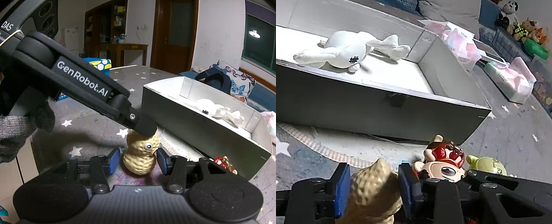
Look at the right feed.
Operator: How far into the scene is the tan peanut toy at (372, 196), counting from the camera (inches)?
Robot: Approximately 5.7 inches.
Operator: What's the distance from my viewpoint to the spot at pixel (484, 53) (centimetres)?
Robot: Approximately 66.6 centimetres.
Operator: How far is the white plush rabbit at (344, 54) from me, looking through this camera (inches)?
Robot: Approximately 11.8 inches.
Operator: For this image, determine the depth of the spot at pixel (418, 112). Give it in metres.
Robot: Approximately 0.275 metres.
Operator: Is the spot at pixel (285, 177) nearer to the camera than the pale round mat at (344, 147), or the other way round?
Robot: The spot at pixel (285, 177).
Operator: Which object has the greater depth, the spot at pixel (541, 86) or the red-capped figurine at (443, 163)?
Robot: The spot at pixel (541, 86).
